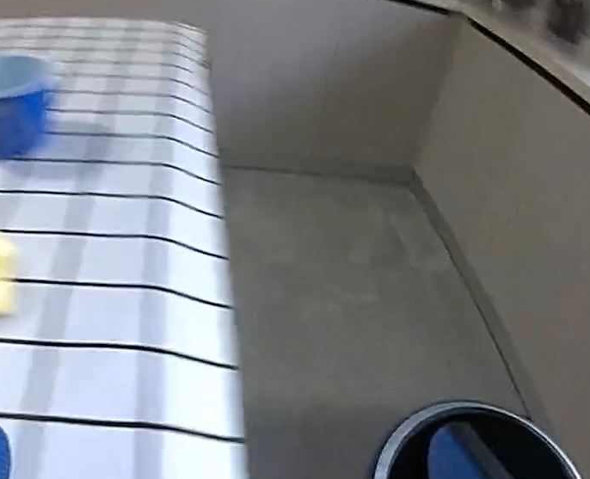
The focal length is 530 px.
Operator: Could you figure out which of the grid-cloth table at pixel (94, 295) and the spot at pixel (555, 205) is farther away?
A) the grid-cloth table at pixel (94, 295)
B) the spot at pixel (555, 205)
Robot: B)
Operator: How far off is the spot at pixel (1, 231) from whoever took this picture?
A) 0.25m
B) 0.17m
Robot: A)
Operator: Distance, the spot at pixel (26, 39) to the spot at pixel (398, 341)?
A) 0.70m
B) 0.39m
C) 1.24m
D) 0.22m
Robot: C)
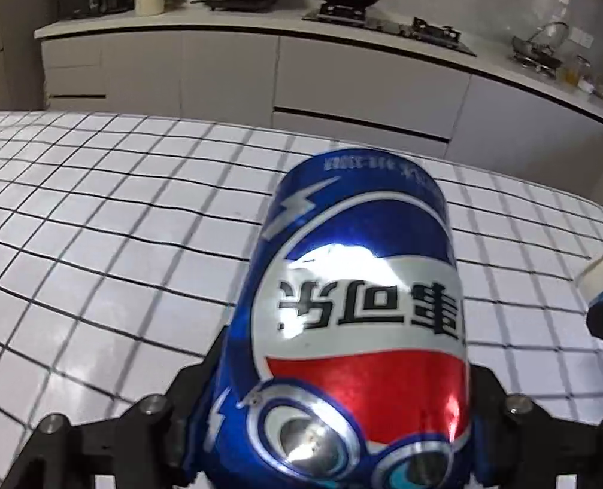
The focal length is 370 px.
Operator: Could you figure out which of the spot at pixel (411, 238) and the spot at pixel (577, 381) is farther away?
A) the spot at pixel (411, 238)
B) the spot at pixel (577, 381)
Robot: B)
Operator: How far off is the can at pixel (352, 351) from whoever took this picture?
A) 0.07m
B) 0.04m
C) 0.03m
Robot: A)
Operator: Distance, the can at pixel (352, 351) to the worktop at pixel (45, 219)?
A) 0.17m
B) 0.29m
Robot: B)
